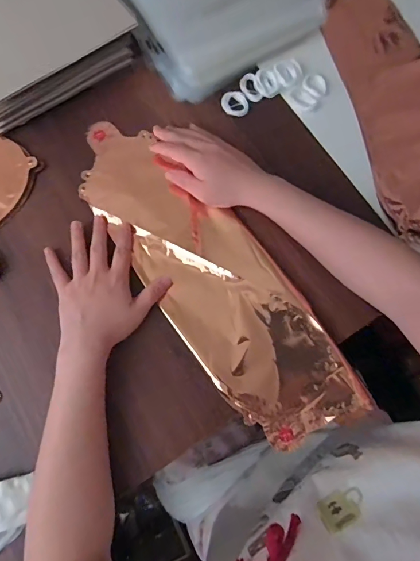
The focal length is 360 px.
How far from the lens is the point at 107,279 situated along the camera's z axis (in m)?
0.383

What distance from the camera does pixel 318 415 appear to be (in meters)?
0.380

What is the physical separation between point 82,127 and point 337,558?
0.502 m

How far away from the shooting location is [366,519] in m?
0.275

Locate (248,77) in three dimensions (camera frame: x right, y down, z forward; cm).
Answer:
(5.0, -26.3, 47.0)

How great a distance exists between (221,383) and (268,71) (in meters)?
0.392

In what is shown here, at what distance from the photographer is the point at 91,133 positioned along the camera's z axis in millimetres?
452

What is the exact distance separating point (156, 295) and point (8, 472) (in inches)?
8.88

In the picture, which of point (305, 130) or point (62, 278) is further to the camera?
point (305, 130)

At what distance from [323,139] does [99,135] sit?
11.09 inches

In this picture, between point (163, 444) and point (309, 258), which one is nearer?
point (163, 444)

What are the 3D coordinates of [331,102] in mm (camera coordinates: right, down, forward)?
(155, -227, 462)

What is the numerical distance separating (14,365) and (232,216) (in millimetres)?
292

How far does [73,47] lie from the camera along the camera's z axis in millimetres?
423

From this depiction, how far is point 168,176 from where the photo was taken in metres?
0.427

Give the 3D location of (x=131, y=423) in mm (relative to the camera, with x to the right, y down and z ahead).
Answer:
(-81, 147, 373)

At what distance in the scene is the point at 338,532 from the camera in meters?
0.275

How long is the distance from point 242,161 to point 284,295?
0.514 ft

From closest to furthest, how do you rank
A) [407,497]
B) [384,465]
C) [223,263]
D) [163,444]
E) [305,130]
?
[407,497]
[384,465]
[163,444]
[223,263]
[305,130]

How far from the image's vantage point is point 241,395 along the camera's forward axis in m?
0.386

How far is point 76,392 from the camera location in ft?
1.124

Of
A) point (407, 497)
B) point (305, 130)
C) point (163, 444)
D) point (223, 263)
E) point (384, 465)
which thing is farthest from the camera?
point (305, 130)

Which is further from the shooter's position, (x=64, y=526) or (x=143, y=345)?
(x=143, y=345)
